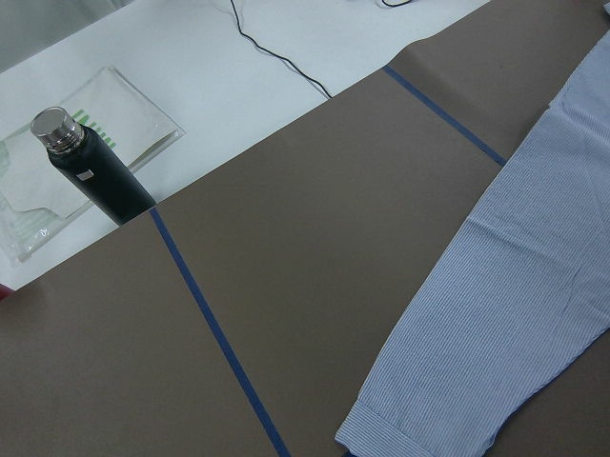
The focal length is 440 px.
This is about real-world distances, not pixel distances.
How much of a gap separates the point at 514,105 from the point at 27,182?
82.6 cm

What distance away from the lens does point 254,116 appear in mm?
812

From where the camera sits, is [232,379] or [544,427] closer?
[544,427]

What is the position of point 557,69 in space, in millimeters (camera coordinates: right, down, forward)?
(347, -223, 609)

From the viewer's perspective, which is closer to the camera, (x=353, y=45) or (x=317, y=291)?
(x=317, y=291)

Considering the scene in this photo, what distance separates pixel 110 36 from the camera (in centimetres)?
101.6

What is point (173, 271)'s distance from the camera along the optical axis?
0.556 meters

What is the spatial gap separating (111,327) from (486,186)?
0.484 metres

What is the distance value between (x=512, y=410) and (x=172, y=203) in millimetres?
471

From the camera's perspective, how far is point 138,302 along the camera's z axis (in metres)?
0.543

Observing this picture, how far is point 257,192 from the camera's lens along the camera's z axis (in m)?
0.594

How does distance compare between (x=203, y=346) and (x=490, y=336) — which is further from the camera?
(x=203, y=346)

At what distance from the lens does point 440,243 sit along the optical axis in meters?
0.514

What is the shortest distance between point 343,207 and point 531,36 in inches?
15.37

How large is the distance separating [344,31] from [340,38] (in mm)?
20

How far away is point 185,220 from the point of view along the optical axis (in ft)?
1.940

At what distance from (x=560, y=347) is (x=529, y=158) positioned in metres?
0.234

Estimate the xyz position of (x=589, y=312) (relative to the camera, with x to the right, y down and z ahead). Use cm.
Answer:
(28.8, 8.3, 44.7)

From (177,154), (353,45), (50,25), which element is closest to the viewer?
(177,154)

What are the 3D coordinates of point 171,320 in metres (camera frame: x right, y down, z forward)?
(-0.159, 0.106, 0.524)

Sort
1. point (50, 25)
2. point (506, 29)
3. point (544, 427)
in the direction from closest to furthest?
point (544, 427), point (506, 29), point (50, 25)

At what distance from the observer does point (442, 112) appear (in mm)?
606

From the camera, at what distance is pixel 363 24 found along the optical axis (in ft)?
2.900
